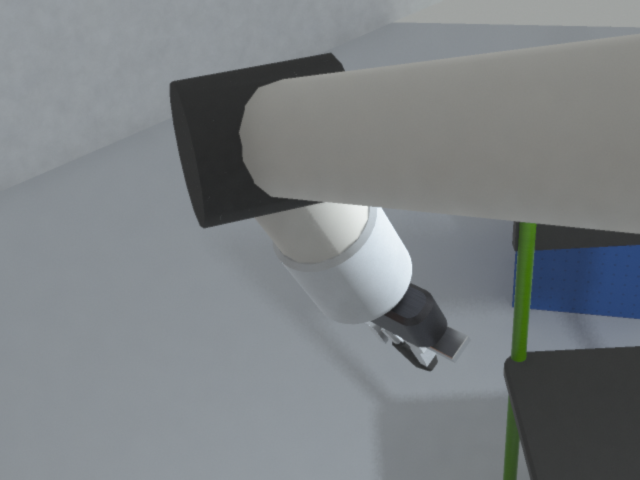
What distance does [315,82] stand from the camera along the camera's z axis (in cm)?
37.0

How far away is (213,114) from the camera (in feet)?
1.326

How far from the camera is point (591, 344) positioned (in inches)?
94.16

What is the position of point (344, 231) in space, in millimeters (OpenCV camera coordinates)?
(13, -4, 469)

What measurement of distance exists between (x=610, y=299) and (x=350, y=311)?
6.851 ft

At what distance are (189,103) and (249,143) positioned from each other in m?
0.034

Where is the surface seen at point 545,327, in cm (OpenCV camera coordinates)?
(61.3, 23.8, 246.3)

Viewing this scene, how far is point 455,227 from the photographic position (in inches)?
114.78

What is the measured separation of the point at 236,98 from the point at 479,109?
0.165 m

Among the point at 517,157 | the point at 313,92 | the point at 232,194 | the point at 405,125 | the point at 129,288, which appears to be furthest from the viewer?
the point at 129,288

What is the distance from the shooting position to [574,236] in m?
1.531

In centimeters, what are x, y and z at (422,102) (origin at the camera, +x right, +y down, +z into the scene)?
(3.3, -4.5, 29.6)

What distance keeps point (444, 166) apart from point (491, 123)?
2.6 centimetres

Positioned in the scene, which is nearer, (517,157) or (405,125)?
(517,157)

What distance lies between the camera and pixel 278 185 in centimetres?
39.4

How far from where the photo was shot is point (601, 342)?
2396mm

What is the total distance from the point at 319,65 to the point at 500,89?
0.571 feet

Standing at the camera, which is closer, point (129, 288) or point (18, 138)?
point (129, 288)

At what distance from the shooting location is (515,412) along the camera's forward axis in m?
1.564

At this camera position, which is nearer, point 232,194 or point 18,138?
point 232,194

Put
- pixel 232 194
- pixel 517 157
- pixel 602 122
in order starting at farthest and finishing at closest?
1. pixel 232 194
2. pixel 517 157
3. pixel 602 122

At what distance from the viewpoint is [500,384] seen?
2.285 m

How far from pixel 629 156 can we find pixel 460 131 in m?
0.064
